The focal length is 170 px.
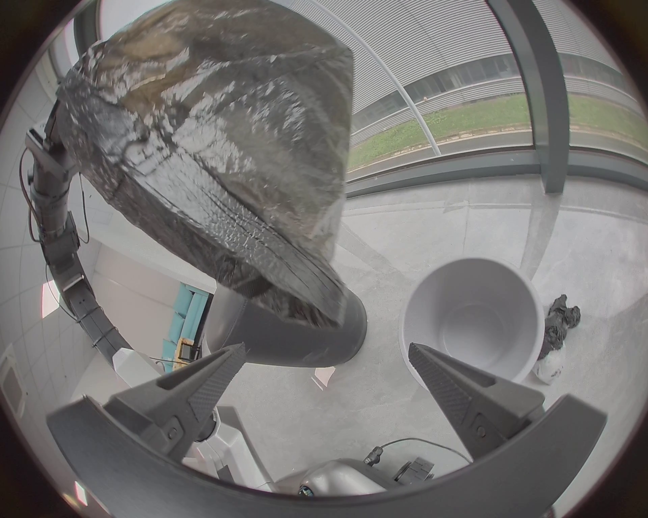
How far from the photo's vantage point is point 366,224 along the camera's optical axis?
0.810 metres

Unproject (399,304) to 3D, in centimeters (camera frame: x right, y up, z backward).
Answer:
(24.9, -14.7, -53.4)

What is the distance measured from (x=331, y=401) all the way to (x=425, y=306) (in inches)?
20.45

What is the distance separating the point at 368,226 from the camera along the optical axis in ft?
2.610

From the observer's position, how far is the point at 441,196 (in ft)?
1.835

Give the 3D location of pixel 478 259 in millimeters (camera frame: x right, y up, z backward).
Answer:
(253, 0, -226)

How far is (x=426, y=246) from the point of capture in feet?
1.771

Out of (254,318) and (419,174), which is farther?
(419,174)

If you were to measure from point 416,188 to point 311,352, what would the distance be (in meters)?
0.740

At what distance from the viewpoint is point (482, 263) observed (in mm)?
224

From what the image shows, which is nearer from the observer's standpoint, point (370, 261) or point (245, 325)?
point (245, 325)

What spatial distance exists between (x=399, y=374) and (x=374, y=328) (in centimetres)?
17.1

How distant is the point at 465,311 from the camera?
0.365 meters

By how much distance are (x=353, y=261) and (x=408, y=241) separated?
10.10 inches

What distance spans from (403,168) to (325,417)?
3.586ft

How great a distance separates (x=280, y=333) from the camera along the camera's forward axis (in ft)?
1.185

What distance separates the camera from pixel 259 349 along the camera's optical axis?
0.352 m

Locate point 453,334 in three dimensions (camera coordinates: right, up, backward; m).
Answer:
(0.343, -0.196, -0.371)

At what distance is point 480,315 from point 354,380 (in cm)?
44.2

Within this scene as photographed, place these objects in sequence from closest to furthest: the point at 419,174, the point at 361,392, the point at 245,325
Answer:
the point at 245,325 → the point at 361,392 → the point at 419,174

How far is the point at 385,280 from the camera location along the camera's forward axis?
0.613 meters

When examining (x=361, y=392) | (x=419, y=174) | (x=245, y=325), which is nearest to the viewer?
(x=245, y=325)

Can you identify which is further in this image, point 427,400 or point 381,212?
point 381,212
